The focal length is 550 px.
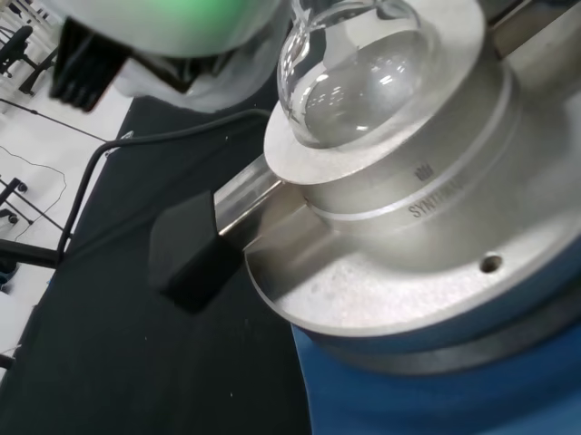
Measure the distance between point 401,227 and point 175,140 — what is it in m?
0.423

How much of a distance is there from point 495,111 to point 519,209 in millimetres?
29

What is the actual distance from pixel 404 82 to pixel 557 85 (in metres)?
0.045

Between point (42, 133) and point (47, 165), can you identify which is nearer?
point (47, 165)

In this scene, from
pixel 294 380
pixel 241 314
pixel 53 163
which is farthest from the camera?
pixel 53 163

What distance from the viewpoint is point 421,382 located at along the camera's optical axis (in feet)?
0.563

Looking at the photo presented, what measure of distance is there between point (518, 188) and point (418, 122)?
32 millimetres

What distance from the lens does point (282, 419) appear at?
0.918 feet

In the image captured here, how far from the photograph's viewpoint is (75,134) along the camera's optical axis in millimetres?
3565

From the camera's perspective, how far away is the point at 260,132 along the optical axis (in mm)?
471

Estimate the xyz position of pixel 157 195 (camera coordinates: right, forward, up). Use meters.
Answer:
(-0.129, 0.527, 0.022)

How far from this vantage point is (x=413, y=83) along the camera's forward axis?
0.504 feet

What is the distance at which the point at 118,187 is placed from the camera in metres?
0.601

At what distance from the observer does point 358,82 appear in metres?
0.162

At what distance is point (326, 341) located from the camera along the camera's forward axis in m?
0.170

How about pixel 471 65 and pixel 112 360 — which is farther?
pixel 112 360

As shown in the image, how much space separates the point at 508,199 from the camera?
14.8 centimetres

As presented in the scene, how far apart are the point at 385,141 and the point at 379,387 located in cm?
8.2

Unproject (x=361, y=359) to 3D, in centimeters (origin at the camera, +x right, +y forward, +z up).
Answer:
(2.2, 17.7, -4.5)

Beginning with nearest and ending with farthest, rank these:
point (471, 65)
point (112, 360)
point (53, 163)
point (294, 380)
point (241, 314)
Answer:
point (471, 65) < point (294, 380) < point (241, 314) < point (112, 360) < point (53, 163)

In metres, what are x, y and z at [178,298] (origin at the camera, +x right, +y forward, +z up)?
(-0.039, 0.187, -0.027)

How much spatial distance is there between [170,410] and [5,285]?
9.781 feet

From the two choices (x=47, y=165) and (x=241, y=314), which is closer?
(x=241, y=314)
